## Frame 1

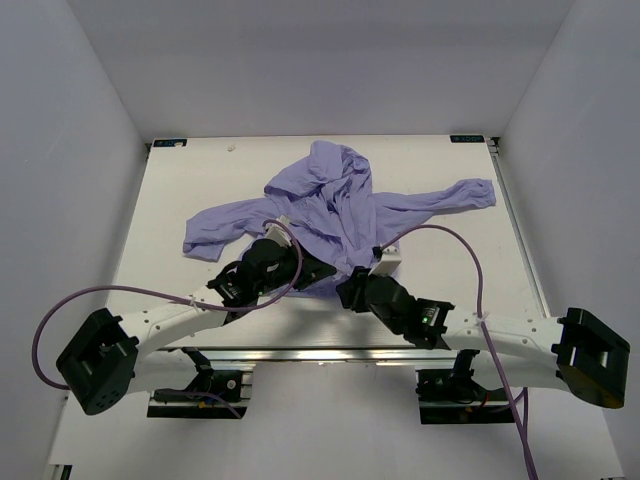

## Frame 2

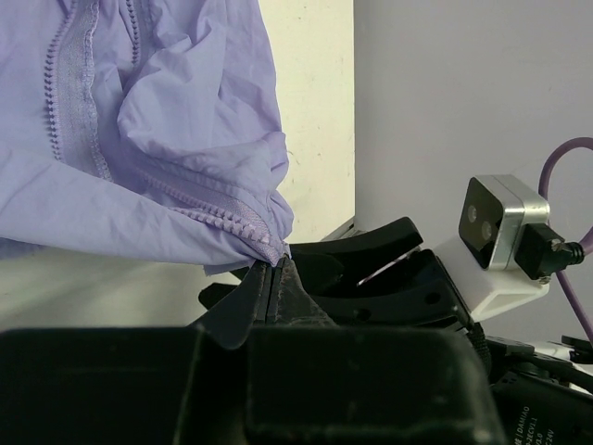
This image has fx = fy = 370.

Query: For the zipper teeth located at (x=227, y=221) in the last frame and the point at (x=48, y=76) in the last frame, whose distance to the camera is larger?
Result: The point at (x=48, y=76) in the last frame
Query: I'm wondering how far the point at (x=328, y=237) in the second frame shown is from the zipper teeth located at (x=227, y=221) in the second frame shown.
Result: ~45.5 centimetres
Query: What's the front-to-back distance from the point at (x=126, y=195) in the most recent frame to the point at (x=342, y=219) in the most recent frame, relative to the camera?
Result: ~47.7 centimetres
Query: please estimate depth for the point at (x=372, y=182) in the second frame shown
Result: ~70.9 centimetres
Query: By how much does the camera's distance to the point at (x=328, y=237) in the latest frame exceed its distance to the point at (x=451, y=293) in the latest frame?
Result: ~42.8 centimetres
